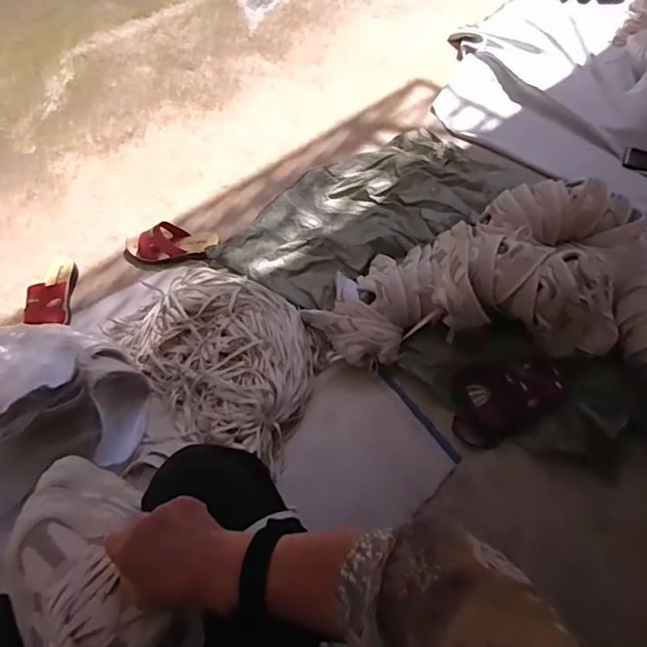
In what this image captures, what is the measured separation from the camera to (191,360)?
3.447ft

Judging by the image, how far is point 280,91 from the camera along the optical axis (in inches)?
64.50

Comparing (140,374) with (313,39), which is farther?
(313,39)

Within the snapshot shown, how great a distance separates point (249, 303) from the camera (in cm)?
105.6

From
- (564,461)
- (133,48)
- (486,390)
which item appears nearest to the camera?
(564,461)

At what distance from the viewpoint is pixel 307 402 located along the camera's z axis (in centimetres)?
102.1

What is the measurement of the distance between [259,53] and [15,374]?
1420 millimetres

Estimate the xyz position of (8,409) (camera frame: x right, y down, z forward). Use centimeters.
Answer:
(-48.8, 13.2, 80.1)

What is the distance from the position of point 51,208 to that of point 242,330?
0.73 m

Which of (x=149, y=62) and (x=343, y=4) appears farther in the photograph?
(x=343, y=4)

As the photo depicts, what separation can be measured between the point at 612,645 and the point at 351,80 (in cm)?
157.7

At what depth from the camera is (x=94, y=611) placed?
438mm

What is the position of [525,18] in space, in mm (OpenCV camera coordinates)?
(766, -1155, 1868)

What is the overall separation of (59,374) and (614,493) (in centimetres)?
97.1

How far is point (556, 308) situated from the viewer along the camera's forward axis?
937mm

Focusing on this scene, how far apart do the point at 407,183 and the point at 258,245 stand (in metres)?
0.43

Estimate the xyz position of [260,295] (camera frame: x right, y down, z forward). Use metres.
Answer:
(-0.134, -0.059, 1.082)

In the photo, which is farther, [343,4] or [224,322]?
[343,4]

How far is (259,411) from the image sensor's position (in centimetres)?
93.7

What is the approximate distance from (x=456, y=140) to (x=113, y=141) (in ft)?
3.35

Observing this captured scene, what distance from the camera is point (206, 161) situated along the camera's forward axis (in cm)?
143.4

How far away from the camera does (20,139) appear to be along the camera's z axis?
1.49 metres

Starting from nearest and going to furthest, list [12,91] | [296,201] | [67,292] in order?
1. [67,292]
2. [296,201]
3. [12,91]
